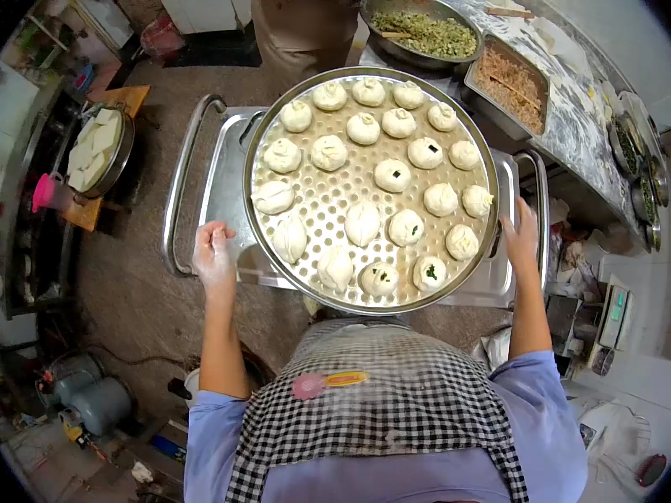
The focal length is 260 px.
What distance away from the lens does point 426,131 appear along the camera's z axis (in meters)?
0.481

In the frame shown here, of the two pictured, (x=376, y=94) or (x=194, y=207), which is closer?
(x=376, y=94)

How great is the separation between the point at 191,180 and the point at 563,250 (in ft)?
6.940

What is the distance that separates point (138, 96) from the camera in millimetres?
915

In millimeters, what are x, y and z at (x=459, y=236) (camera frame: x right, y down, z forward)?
(224, -28, 430)

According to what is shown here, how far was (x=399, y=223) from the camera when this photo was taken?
427mm

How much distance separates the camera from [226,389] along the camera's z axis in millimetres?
321

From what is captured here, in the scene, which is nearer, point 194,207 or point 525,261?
point 525,261

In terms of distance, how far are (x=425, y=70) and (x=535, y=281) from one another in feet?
1.854

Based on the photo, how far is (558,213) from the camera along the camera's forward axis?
1042 mm

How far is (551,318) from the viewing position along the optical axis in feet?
4.125

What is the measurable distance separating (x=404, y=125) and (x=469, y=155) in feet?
0.462

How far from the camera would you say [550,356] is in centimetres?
27.5

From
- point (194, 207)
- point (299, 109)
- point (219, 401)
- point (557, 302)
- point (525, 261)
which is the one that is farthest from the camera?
point (557, 302)

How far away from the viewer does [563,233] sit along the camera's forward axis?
4.281ft

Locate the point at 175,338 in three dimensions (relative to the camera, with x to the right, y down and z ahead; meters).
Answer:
(-0.920, 0.498, 1.212)

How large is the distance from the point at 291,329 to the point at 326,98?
1.096 meters

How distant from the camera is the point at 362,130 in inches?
16.76

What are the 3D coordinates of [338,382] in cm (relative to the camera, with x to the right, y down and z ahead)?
(0.3, 13.2, 23.6)

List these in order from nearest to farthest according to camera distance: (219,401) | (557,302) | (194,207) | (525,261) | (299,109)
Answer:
(219,401) → (525,261) → (299,109) → (194,207) → (557,302)

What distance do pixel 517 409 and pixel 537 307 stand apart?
216 mm

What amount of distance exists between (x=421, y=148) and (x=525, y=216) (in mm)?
230
